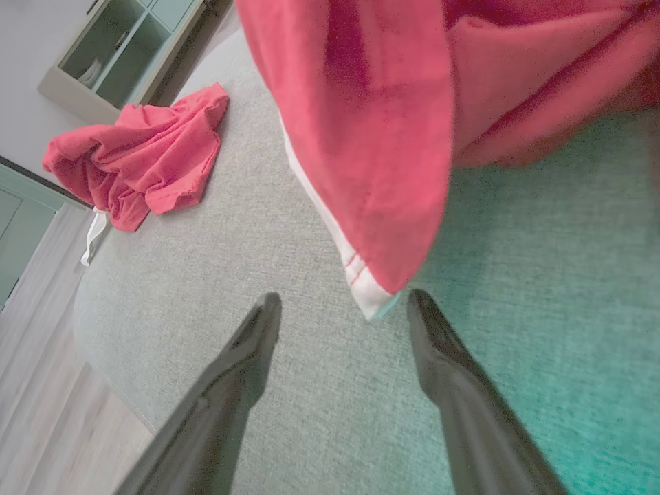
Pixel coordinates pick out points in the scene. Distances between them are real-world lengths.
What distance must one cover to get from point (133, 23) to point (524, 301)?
92.18 inches

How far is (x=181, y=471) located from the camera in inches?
2.29

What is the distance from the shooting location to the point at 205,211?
0.858 ft

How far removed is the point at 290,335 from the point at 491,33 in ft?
0.44

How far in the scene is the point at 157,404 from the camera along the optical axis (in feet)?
0.76

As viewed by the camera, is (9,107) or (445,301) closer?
(445,301)

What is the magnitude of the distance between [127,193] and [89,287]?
0.515 feet

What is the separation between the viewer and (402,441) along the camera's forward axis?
11.1 centimetres

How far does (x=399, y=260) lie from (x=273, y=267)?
0.11 m

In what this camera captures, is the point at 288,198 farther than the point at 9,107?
No

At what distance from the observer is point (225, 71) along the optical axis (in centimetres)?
38.0

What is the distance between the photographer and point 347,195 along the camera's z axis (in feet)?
0.30

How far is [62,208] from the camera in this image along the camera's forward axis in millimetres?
2519

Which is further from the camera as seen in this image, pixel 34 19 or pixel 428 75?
pixel 34 19

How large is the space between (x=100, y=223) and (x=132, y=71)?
6.042 feet

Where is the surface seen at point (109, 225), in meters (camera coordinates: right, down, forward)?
(-0.274, -0.027, 0.426)

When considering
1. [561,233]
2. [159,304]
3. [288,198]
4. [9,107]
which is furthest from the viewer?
[9,107]

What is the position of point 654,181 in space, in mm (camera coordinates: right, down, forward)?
(91, -19, 91)

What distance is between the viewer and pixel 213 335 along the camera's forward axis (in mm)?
203

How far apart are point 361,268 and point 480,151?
5.5cm

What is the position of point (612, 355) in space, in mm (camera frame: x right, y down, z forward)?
(74, 28, 83)

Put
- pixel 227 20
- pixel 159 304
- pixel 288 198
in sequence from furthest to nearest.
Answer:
pixel 227 20 → pixel 159 304 → pixel 288 198

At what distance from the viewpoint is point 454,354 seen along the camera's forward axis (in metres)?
0.08
